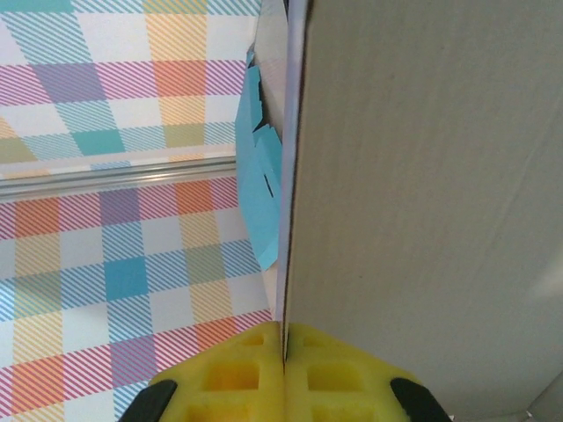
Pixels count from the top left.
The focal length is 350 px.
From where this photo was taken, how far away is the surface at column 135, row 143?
75.8 cm.
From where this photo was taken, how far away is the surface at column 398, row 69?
6.9 cm.
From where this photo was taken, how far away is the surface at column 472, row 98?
7.5 cm.
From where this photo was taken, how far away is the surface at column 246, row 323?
76.6 cm.
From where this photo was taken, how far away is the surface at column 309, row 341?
8.0 cm.
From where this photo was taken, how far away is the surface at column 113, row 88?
59.5 cm.
